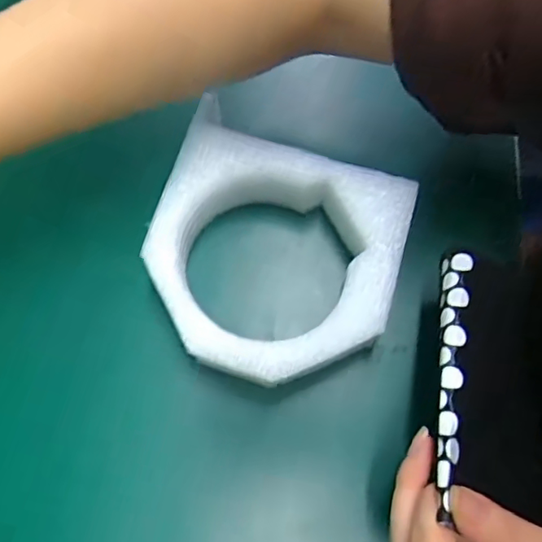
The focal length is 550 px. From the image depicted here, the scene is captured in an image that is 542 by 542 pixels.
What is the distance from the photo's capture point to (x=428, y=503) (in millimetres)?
199

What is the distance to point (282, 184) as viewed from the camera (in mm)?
291

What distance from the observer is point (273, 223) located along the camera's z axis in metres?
0.32

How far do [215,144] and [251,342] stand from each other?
0.10 m

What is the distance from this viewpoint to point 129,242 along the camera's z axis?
353mm

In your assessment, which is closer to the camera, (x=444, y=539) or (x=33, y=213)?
(x=444, y=539)

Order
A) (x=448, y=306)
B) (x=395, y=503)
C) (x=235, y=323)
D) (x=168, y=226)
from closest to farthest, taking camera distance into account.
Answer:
(x=395, y=503) < (x=448, y=306) < (x=168, y=226) < (x=235, y=323)

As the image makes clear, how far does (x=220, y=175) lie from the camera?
0.923 feet

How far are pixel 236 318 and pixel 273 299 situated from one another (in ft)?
0.08

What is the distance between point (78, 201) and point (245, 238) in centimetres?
10.5

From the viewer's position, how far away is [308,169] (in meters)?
0.28

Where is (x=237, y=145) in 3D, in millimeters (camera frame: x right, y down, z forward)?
(-17, -65, 285)

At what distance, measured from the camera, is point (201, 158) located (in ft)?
0.92

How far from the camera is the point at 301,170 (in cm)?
28.4

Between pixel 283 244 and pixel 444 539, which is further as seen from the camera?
pixel 283 244

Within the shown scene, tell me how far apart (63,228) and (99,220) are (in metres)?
0.02

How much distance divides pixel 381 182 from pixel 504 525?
16.2cm

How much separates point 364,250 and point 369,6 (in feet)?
0.35

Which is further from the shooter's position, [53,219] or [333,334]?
[53,219]

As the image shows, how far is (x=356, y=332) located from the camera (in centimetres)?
25.7

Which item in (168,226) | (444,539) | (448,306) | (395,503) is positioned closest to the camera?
(444,539)

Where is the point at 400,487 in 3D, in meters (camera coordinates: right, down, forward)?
(0.051, 0.085, 0.215)

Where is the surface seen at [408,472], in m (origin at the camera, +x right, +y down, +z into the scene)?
(0.054, 0.080, 0.216)
